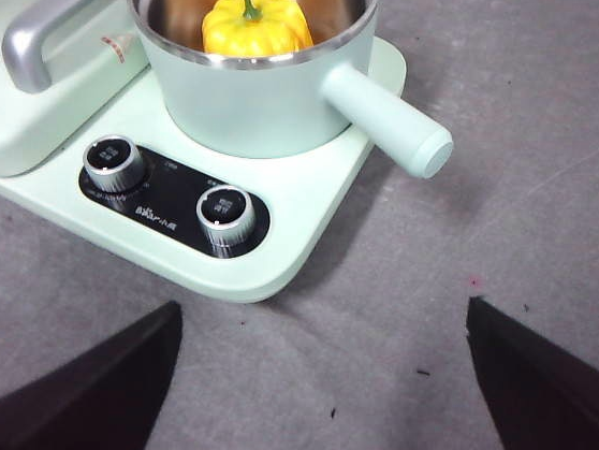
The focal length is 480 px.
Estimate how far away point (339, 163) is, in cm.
33.1
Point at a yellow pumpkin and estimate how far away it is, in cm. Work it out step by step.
Position in the image: (256, 25)
Endpoints: (200, 25), (303, 18)
Span in the image = sqrt((303 - 200)**2 + (25 - 18)**2) = 103 px
True span ~ 7.3 cm
Distance from the camera = focal length * true span / span in the image = 480 * 7.3 / 103 = 34.0 cm
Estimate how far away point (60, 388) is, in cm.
8.1
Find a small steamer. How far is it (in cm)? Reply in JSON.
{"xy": [262, 93], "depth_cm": 28.2}
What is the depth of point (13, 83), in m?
0.321
